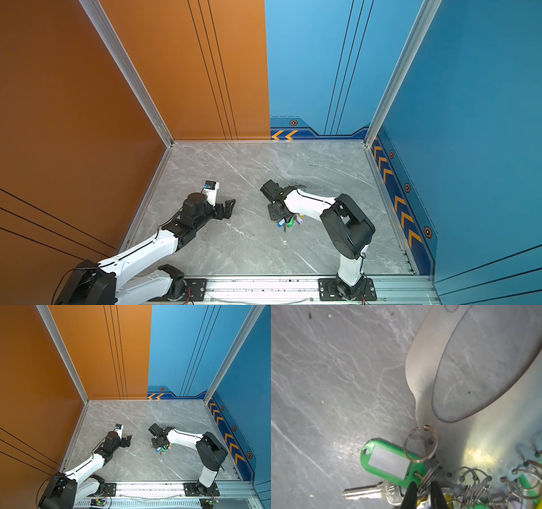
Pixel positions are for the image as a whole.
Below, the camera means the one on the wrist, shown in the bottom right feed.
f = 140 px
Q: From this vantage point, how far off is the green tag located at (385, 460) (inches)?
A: approx. 4.1in
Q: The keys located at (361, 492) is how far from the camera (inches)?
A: approx. 4.5in
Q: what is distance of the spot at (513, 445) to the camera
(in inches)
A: approx. 3.7in
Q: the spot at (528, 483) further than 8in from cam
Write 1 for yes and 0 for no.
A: 0
